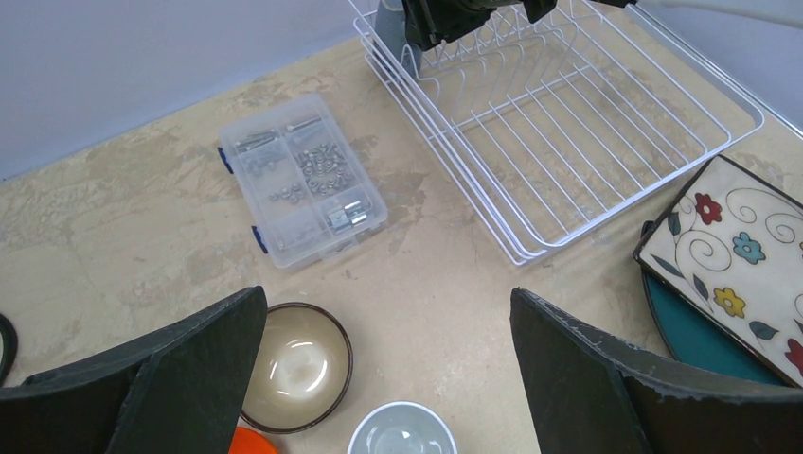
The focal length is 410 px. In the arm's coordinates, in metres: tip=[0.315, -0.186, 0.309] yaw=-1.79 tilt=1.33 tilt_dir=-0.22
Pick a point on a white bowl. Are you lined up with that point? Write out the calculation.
White bowl: at (400, 429)
Going straight down, the gripper lands at: (396, 392)
Offset right in the picture ~ 0.004 m
Offset up in the picture ~ -0.036 m
Picture right, in the arm's axes = (cos(yaw), sin(yaw)) = (cos(-1.79), sin(-1.79)) = (-0.217, -0.976)
Picture up, in the arm's axes = (-sin(yaw), cos(yaw)) = (0.976, -0.217)
Move = offset right * picture right + offset up * picture up = 0.004 * (-0.217, -0.976) + (-0.036) * (0.976, -0.217) = (-0.036, 0.004) m
New position = tip + move = (0.315, -0.186) + (-0.036, 0.004) = (0.279, -0.182) m
Length of the move = sqrt((-0.036)**2 + 0.004**2) = 0.036 m
Lined up (within 0.02 m)? 0.036 >= 0.02, so no
